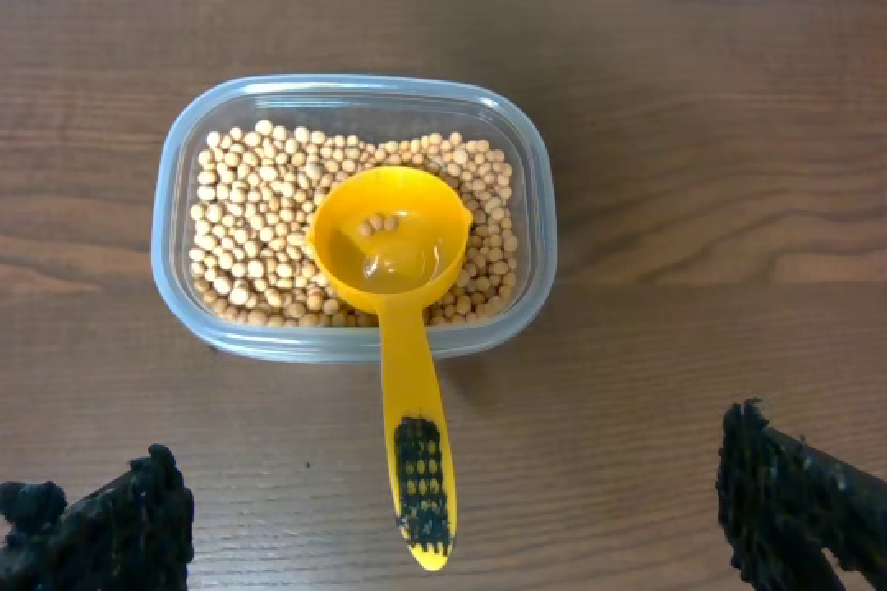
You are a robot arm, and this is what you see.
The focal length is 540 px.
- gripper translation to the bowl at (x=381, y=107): Left: 2 cm / up: 5 cm / forward: 18 cm
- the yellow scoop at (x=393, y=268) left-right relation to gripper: Left
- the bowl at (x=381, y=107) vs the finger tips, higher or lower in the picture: Higher
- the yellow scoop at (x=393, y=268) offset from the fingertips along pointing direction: 15 cm
